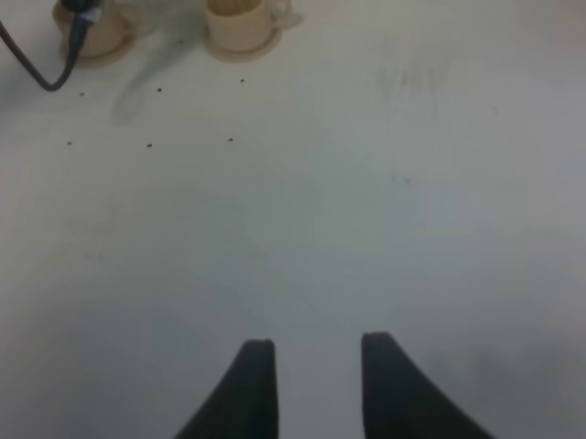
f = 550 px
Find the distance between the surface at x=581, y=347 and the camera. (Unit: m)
0.275 metres
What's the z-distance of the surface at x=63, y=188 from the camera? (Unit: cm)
44.8 centimetres
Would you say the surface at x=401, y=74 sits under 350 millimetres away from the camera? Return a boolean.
false
